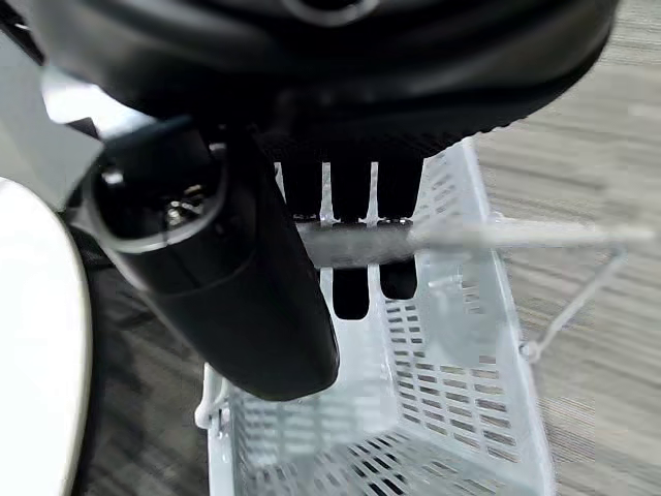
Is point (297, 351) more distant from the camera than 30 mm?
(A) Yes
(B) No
(A) Yes
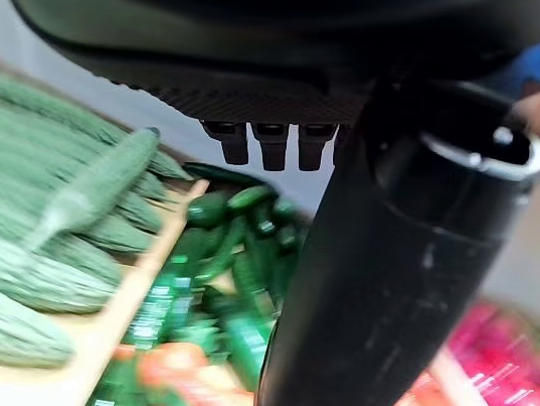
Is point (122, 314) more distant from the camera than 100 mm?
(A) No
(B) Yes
(B) Yes
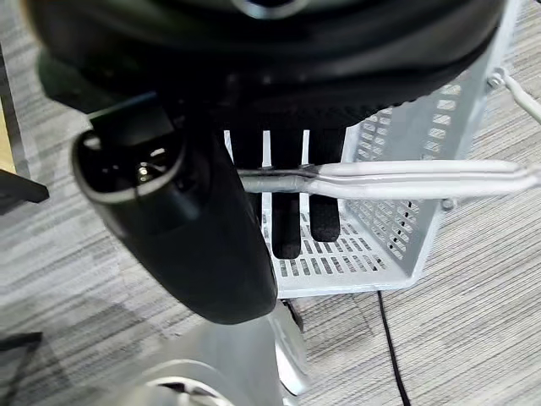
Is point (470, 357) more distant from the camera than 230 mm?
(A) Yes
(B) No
(A) Yes
